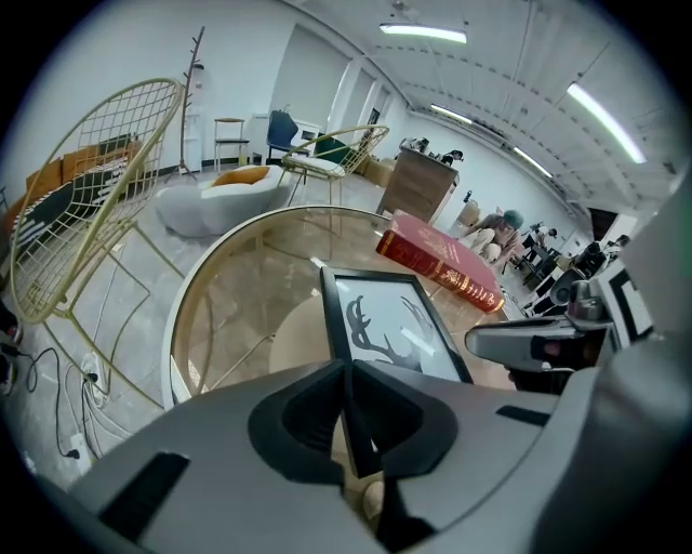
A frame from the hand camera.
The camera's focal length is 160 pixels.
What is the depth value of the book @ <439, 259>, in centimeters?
25.3 cm or so.
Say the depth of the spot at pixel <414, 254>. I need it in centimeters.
Estimated at 25.5 cm.
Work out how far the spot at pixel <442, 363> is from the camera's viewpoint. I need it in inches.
Around 5.1 in.
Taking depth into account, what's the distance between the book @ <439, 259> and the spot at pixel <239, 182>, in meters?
I get 0.999 m.
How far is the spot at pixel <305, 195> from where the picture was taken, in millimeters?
I'd estimate 1565 mm.
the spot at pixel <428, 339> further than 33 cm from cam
No.
